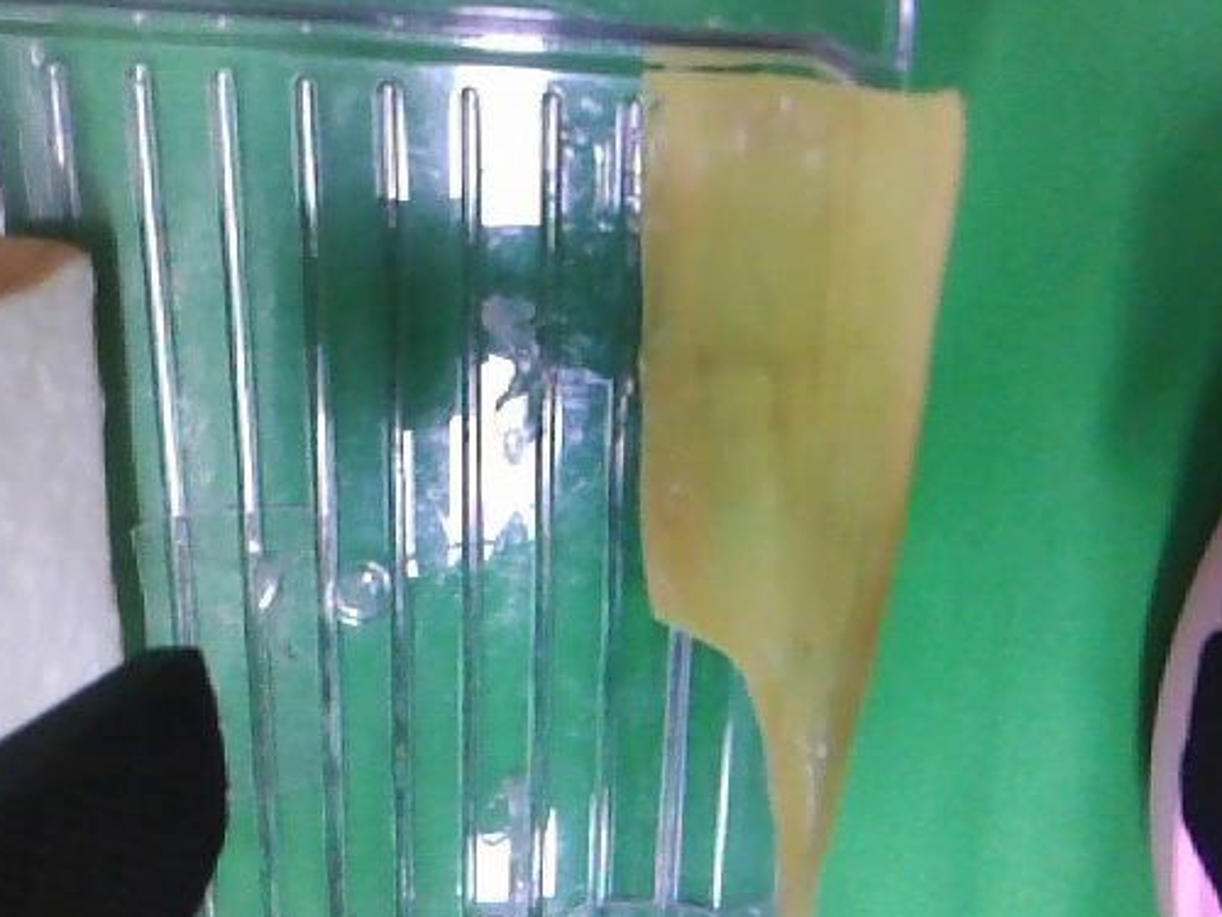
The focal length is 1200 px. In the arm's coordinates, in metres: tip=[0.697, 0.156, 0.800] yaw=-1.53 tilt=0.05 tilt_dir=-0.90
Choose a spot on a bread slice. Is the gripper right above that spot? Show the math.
Bread slice: pixel (13, 487)
Spot straight below the gripper: (682, 487)
Error right in the image ≈ -0.086 m
Error up in the image ≈ 0.008 m
Image right, in the arm's axes = (cos(yaw), sin(yaw)) = (cos(-1.53), sin(-1.53)) = (0.041, -0.999)
Image up, in the arm's axes = (-sin(yaw), cos(yaw)) = (0.999, 0.041)
Move = error right × image right + error up × image up = -0.086 × (0.041, -0.999) + 0.008 × (0.999, 0.041) = (0.004, 0.086) m
Target = tip + move = (0.697, 0.156) + (0.004, 0.086) = (0.701, 0.242) m
Distance to move = √(0.004² + 0.086²) = 0.086 m
Lined up (within 0.02 m)? 0.086 ≥ 0.02, so no
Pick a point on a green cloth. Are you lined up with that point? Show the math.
Green cloth: pixel (1052, 365)
Spot straight below the gripper: (682, 487)
Error right in the image ≈ 0.055 m
Error up in the image ≈ 0.018 m
Image right, in the arm's axes = (cos(yaw), sin(yaw)) = (cos(-1.53), sin(-1.53)) = (0.041, -0.999)
Image up, in the arm's axes = (-sin(yaw), cos(yaw)) = (0.999, 0.041)
Move = error right × image right + error up × image up = 0.055 × (0.041, -0.999) + 0.018 × (0.999, 0.041) = (0.020, -0.054) m
Target = tip + move = (0.697, 0.156) + (0.020, -0.054) = (0.717, 0.102) m
Distance to move = √(0.020² + (-0.054)²) = 0.058 m
Lined up (within 0.02 m)? 0.058 ≥ 0.02, so no
